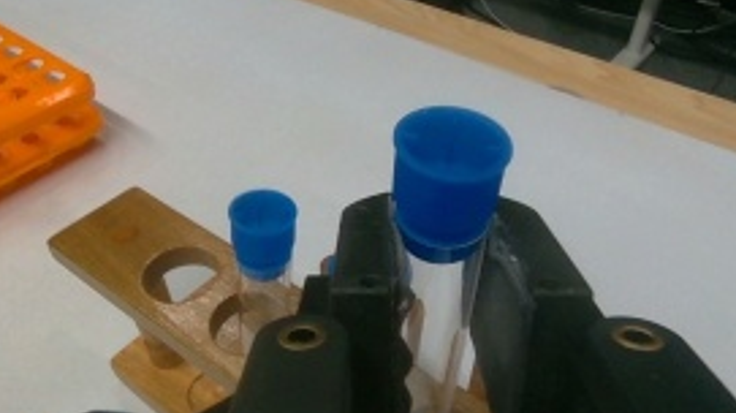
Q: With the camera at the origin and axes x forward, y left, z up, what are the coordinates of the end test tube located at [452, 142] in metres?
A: (0.068, -0.009, 0.008)
